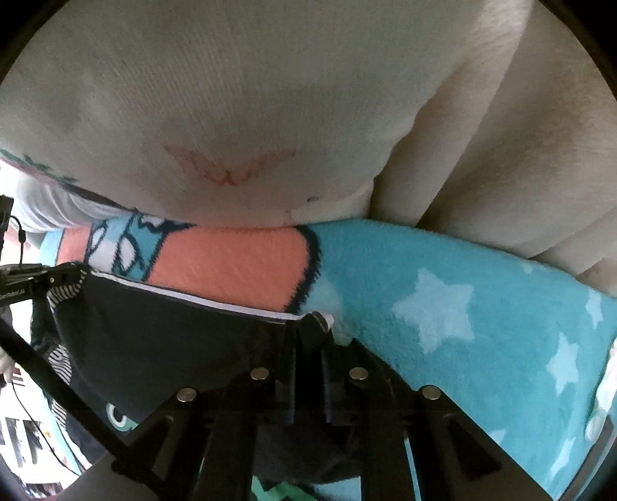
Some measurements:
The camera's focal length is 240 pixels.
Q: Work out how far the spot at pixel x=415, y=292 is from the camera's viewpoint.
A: Approximately 132mm
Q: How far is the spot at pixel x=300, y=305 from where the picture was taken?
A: Approximately 138mm
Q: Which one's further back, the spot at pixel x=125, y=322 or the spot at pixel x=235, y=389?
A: The spot at pixel x=125, y=322
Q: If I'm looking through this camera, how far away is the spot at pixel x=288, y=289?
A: Approximately 142mm
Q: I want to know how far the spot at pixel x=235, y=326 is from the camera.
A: Approximately 137mm
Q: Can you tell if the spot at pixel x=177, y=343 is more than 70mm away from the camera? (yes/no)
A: Yes
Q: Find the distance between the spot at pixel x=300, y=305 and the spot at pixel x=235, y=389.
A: Approximately 74mm
